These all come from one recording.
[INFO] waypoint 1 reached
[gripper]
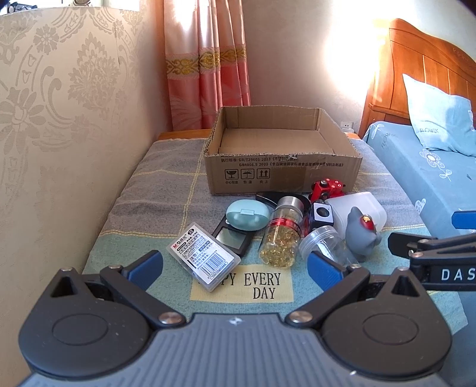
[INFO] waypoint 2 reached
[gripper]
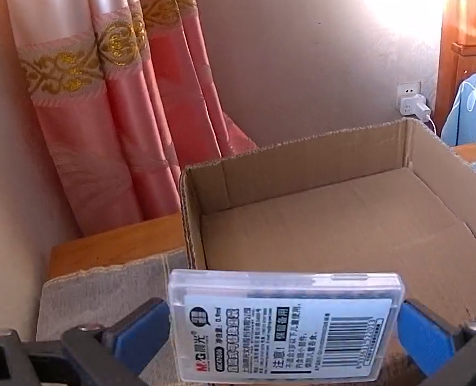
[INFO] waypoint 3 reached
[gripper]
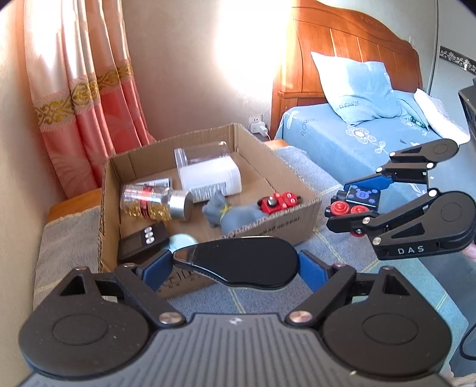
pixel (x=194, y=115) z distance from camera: 104.8 centimetres
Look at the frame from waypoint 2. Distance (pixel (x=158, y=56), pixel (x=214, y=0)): 41.0 centimetres
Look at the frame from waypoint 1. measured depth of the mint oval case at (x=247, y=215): 29.0 centimetres
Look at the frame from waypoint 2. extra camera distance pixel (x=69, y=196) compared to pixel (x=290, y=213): 11.9 centimetres
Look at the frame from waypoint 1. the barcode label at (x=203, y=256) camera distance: 26.3 centimetres
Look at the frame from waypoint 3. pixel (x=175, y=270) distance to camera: 20.1 centimetres
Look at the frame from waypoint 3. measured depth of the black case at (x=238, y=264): 13.4 centimetres
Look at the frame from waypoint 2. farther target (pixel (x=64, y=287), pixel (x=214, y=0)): Pixel (x=214, y=0)
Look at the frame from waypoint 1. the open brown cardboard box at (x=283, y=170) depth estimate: 32.8 centimetres
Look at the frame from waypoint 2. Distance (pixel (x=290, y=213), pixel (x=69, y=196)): 30.9 centimetres
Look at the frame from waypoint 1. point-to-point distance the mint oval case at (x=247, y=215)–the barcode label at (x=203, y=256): 7.9 centimetres
